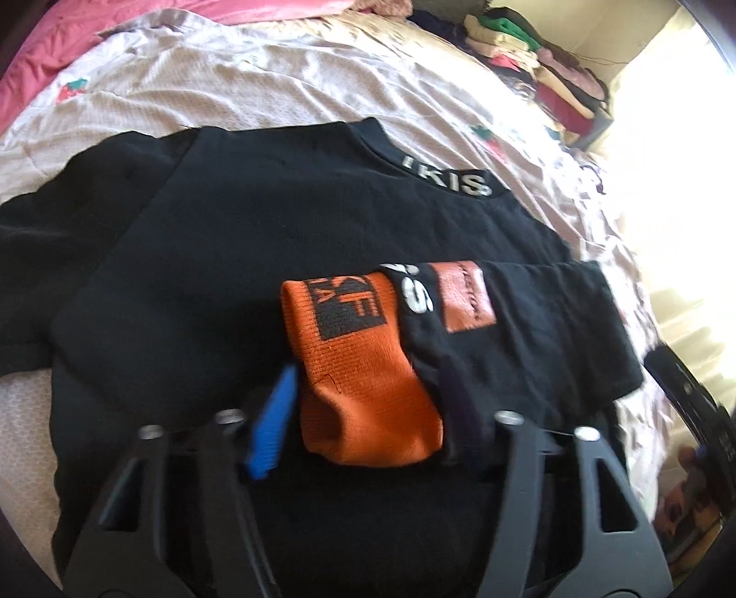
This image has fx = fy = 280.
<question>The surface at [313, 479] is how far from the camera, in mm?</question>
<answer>93 millimetres</answer>
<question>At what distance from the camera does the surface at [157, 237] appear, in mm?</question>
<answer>100 millimetres</answer>
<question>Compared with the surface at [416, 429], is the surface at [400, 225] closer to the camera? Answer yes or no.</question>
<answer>no</answer>
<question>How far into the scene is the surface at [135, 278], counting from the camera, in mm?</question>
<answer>89 millimetres</answer>
